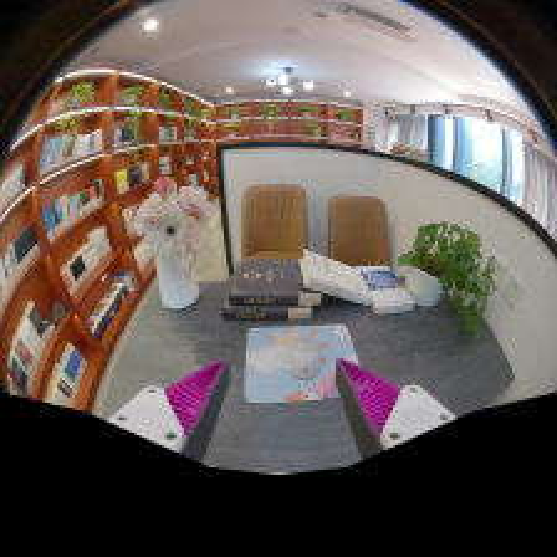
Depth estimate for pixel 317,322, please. 0.56 meters.
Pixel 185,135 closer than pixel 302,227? No.
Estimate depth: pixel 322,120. 3.51 meters.
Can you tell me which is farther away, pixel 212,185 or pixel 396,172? Pixel 212,185.
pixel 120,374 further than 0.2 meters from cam Yes.
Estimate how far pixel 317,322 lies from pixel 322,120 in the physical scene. 4.51 meters.
